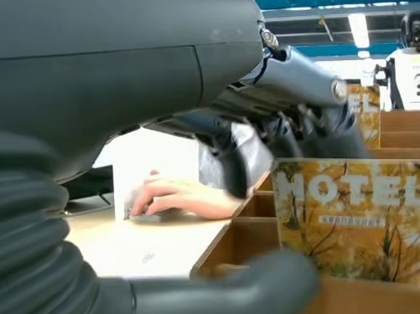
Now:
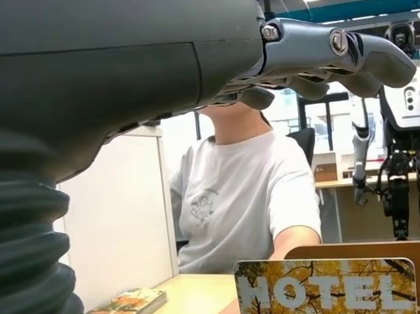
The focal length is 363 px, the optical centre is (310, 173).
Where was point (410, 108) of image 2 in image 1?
[418, 94]
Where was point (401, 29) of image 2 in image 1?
[418, 16]
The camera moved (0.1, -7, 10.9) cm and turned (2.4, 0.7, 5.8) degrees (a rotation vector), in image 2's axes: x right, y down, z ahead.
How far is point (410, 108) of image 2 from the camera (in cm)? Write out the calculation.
Match in image 1: (418, 94)
Lens distortion: small
Corrected for the turn = (418, 94) rotated by (-2.4, -0.7, -5.8) degrees = (405, 100)
Disparity in y = 100 − 108 = -8 px, too small to triangulate
Estimated depth ≈ 208.5 cm
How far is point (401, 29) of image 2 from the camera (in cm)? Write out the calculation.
Match in image 1: (418, 16)
Lens distortion: small
Corrected for the turn = (418, 16) rotated by (-2.4, -0.7, -5.8) degrees = (396, 25)
Disparity in x = 396 − 401 = -5 px, too small to triangulate
Estimated depth ≈ 225.2 cm
